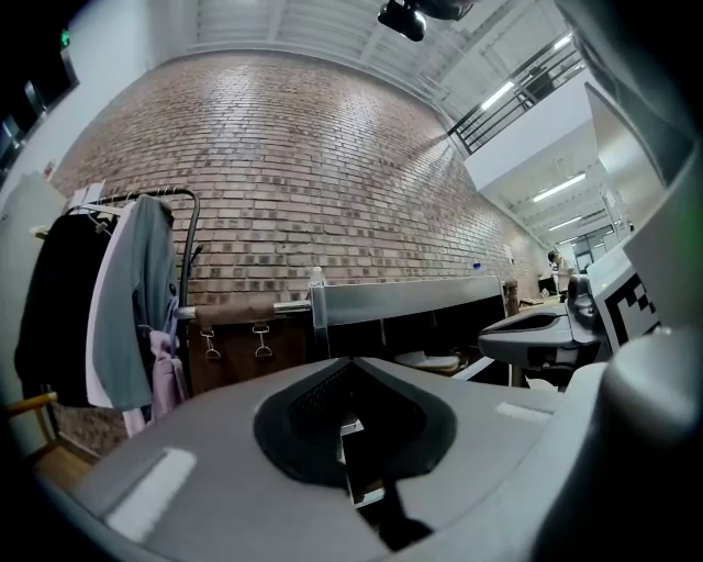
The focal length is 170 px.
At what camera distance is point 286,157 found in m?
0.89

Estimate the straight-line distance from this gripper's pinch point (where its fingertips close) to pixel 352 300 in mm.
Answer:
222

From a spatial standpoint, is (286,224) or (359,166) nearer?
(286,224)

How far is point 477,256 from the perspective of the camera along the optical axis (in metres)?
1.56

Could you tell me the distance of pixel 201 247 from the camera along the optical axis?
1.462ft

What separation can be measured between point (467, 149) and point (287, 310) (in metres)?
3.83

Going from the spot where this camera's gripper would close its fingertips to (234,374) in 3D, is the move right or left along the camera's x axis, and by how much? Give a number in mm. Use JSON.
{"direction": "left", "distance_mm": 235}

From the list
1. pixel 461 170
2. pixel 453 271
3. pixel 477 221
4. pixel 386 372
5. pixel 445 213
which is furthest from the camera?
pixel 461 170

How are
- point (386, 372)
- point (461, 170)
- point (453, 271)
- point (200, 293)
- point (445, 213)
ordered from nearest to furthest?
point (386, 372) → point (200, 293) → point (453, 271) → point (445, 213) → point (461, 170)

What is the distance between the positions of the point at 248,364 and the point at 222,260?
59.8 centimetres

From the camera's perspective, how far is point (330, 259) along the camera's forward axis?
0.85 meters

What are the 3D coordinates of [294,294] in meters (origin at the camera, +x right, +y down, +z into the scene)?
(-0.265, 0.076, 0.740)

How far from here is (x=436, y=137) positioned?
211.1 cm

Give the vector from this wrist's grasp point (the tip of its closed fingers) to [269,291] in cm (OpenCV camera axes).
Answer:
(-38.0, 0.6, 59.0)

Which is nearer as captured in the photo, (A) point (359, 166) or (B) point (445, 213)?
(A) point (359, 166)

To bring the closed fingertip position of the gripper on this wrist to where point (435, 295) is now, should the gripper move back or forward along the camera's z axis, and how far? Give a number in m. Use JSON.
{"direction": "forward", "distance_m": 0.298}

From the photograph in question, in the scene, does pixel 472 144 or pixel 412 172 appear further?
pixel 472 144

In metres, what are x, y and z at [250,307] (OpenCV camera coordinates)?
(-0.184, 0.054, 0.272)

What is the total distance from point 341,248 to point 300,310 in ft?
2.05

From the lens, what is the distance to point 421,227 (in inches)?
48.10

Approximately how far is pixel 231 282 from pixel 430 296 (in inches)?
30.45

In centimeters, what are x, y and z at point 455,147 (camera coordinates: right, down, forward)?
(197.9, -252.4, 239.8)

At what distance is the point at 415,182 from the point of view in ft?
4.50

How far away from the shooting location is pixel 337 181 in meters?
1.00

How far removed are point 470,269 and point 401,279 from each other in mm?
944

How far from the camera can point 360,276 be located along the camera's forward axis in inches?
35.41

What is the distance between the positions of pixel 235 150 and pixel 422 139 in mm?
2264
